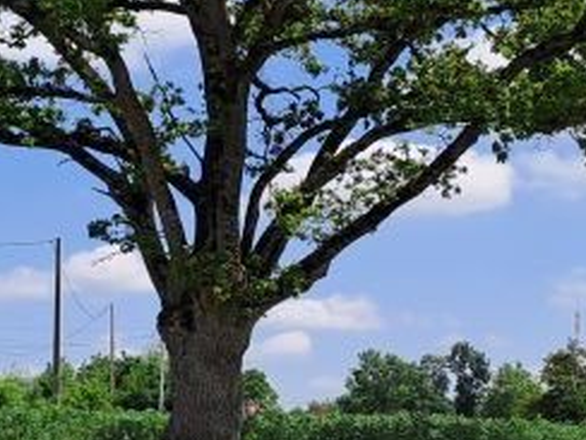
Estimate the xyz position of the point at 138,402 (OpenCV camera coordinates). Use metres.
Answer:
(-6.22, 7.29, 61.16)

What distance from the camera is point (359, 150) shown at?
23.7 meters

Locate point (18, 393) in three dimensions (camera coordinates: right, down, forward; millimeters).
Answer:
(-8312, 5217, 45942)

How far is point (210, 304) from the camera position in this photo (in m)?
23.2

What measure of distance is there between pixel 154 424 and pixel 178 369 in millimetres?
11310

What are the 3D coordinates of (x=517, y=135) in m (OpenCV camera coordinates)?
(3.09, -1.17, 21.64)

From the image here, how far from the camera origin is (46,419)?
38.6 m

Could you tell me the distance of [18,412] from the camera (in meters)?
39.4

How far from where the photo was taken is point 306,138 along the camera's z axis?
24433 mm

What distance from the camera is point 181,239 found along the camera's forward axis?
23155 millimetres

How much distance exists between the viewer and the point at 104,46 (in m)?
22.1

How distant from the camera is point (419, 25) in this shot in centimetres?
2193

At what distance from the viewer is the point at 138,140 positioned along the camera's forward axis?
2299cm
